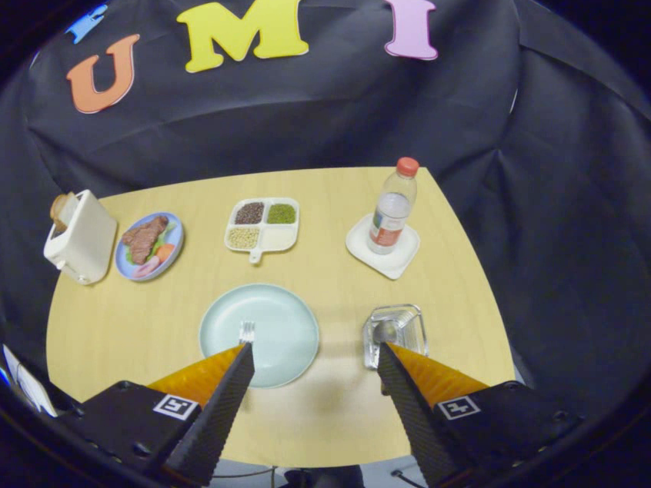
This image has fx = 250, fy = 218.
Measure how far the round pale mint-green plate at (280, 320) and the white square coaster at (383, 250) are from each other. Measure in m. The distance is about 0.241 m.
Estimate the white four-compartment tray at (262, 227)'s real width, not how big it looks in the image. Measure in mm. The white four-compartment tray at (262, 227): about 155 mm.
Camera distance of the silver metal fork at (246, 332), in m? About 0.361 m.
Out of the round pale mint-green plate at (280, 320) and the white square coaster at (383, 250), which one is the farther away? The white square coaster, I'd say.
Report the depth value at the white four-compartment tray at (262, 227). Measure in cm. Somewhere near 50.0 cm.
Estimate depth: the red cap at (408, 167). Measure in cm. 31.7 cm.
